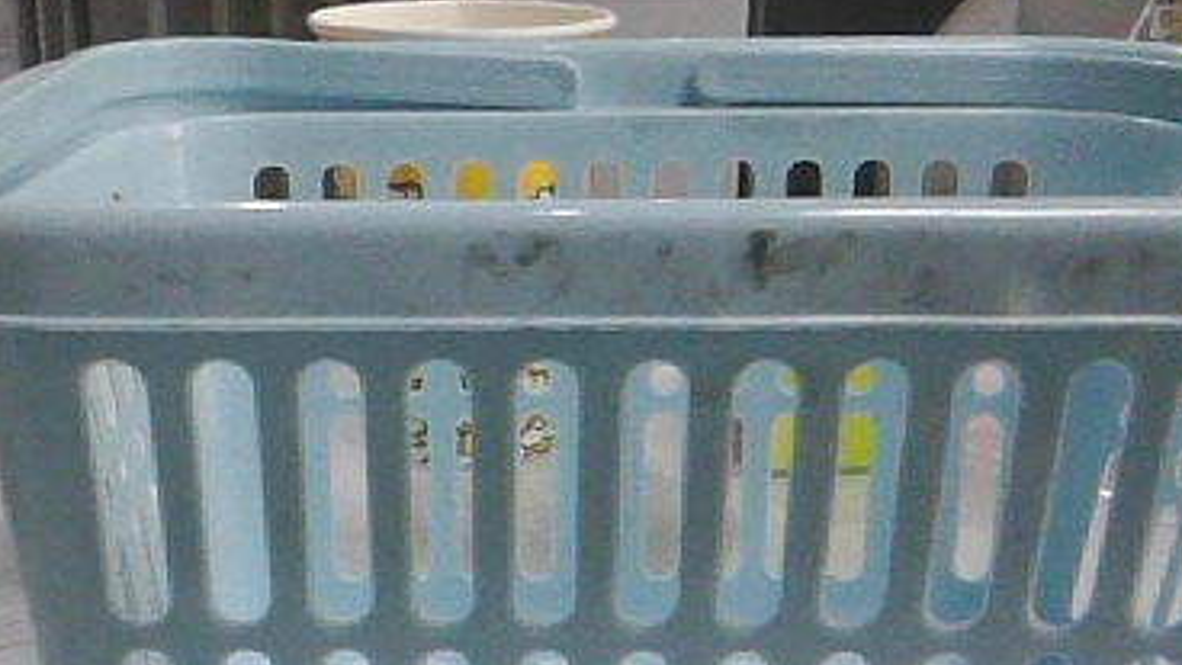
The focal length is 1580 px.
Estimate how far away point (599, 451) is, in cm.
28.1
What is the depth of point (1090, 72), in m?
0.440
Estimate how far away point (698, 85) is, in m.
0.450
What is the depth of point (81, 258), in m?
0.247
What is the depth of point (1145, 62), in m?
0.431
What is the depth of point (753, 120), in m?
0.448
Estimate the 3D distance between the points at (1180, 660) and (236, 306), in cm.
18.7
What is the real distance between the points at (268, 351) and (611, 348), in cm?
5.9
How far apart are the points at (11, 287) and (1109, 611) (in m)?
0.203
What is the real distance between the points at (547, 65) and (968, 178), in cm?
12.4
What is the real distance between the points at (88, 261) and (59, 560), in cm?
7.2
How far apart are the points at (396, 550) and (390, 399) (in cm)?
3.0
